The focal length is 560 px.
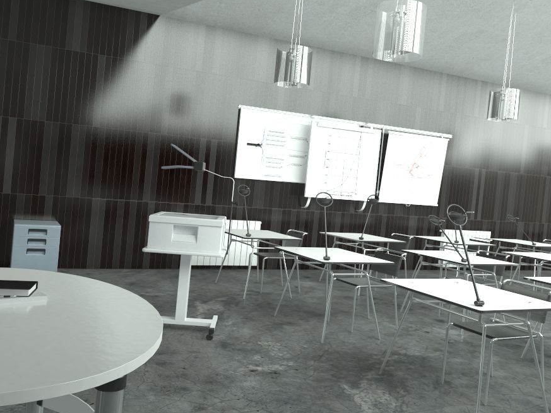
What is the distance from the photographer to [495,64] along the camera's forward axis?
8927 millimetres

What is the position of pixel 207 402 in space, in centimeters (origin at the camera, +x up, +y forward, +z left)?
(-109, 314, 38)

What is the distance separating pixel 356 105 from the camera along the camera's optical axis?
843cm

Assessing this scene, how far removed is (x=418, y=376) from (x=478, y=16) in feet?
18.0

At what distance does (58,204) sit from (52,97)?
1275 mm

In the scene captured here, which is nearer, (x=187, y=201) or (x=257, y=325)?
(x=257, y=325)

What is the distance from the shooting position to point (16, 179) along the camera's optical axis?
647 centimetres

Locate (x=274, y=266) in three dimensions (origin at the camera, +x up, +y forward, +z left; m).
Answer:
(-0.86, 8.04, 0.02)

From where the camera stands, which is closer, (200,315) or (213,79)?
(200,315)

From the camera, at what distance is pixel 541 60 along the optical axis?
8851mm

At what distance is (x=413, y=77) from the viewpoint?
8.87 metres

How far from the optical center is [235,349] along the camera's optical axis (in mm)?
4148

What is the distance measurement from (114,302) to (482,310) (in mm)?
1909

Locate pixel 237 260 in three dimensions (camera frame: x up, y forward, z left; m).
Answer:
(-0.73, 7.69, 0.52)

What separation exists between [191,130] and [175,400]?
4.73 m

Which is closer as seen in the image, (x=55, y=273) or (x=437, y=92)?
(x=55, y=273)

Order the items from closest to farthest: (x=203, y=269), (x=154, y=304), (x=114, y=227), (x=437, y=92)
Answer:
(x=154, y=304) < (x=114, y=227) < (x=203, y=269) < (x=437, y=92)

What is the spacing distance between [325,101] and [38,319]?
6848mm

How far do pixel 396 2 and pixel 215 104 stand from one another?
386 cm

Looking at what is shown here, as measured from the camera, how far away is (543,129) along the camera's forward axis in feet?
33.5

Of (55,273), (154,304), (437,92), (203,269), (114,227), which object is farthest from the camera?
(437,92)

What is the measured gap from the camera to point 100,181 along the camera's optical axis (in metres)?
6.88

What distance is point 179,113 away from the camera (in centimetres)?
726
